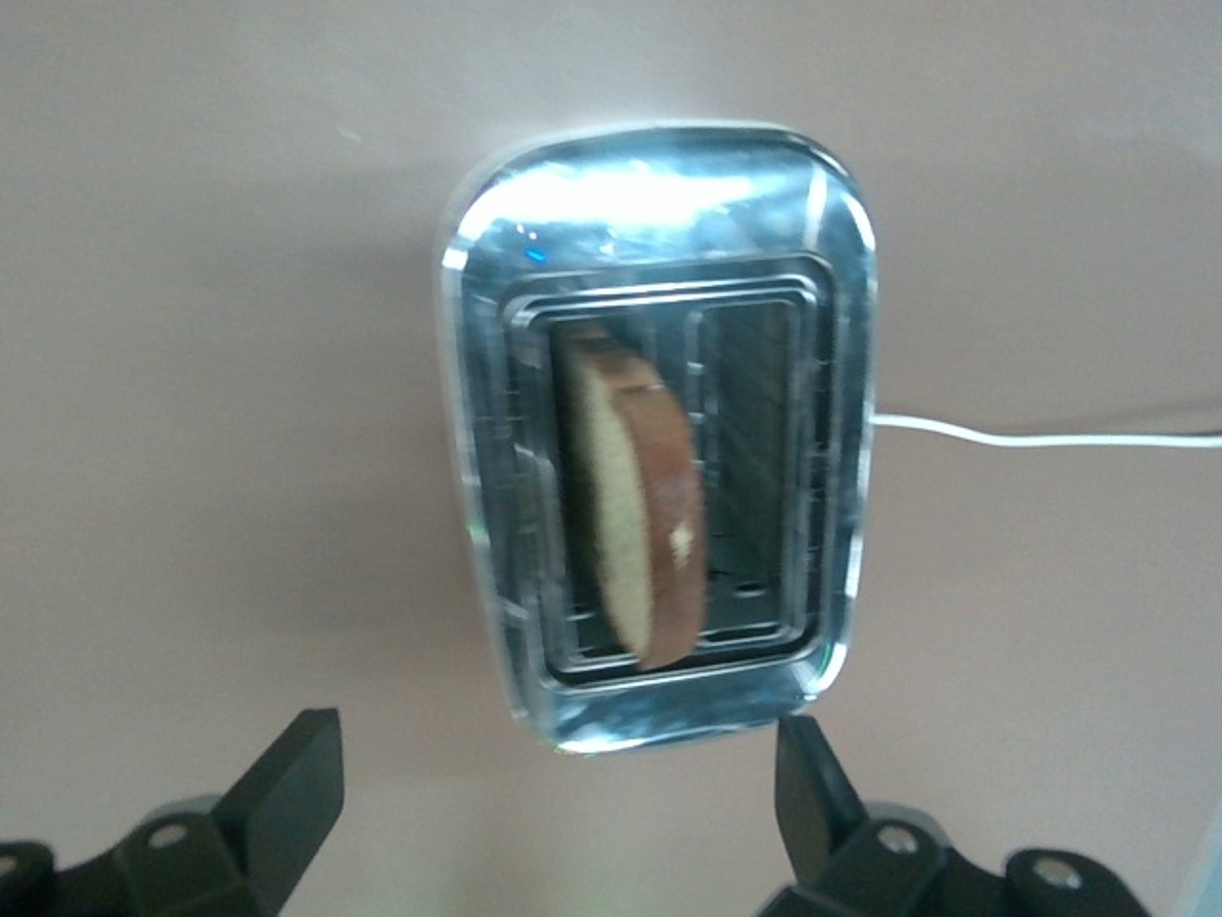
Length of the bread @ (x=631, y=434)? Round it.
Roughly 12 cm.
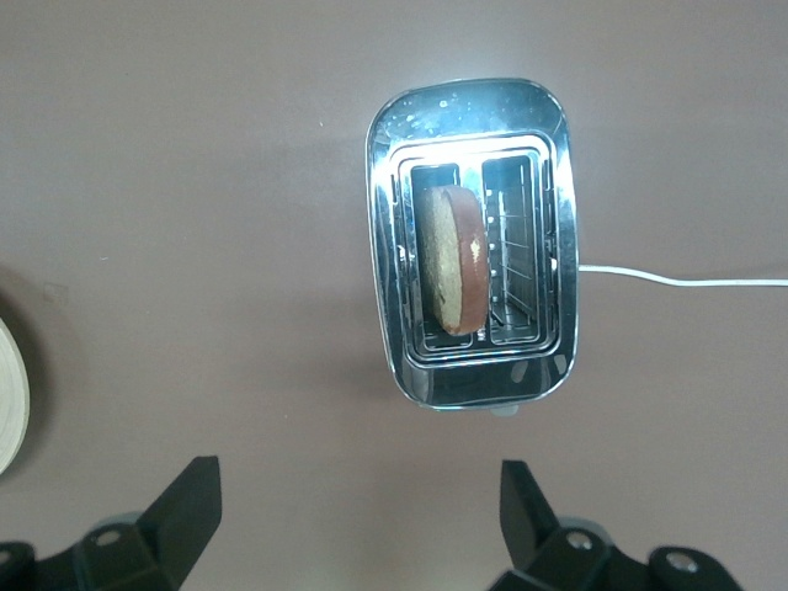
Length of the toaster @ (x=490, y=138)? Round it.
Roughly 25 cm.
